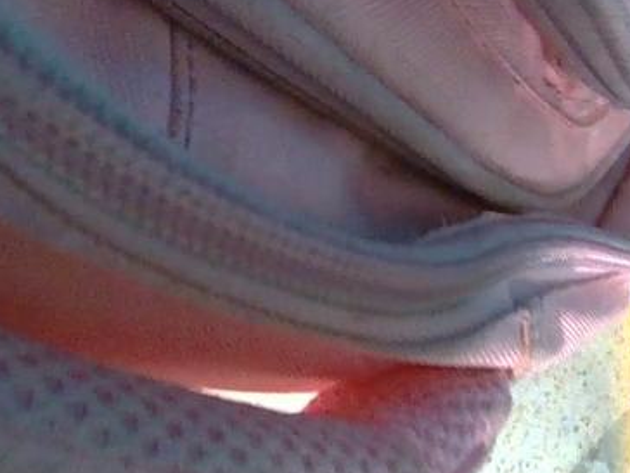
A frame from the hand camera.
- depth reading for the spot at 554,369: 258 mm.
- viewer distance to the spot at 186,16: 86 mm.
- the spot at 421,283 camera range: 102 mm.
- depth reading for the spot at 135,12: 84 mm.
